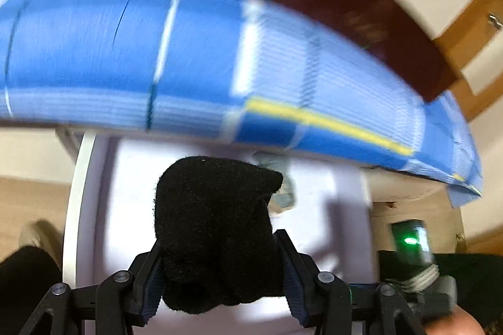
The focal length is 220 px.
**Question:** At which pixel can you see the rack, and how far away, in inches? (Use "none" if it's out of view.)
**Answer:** none

**Question:** What is the distance between the camera and the blue checked cloth @ 156,49? Reply in plain English. (Use "none" if it's out of view.)
**Answer:** 3.8 inches from the camera.

**Question:** Range to the black fuzzy sock? Reply in plain English. (Use "none" if it's out of view.)
**Answer:** Estimated at 3.3 inches.

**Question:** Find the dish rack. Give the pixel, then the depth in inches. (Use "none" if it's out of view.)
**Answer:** none

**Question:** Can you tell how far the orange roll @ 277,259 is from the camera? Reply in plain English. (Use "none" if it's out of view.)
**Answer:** none

**Question:** Can you see the white drawer? (Y/N)
**Answer:** Y.

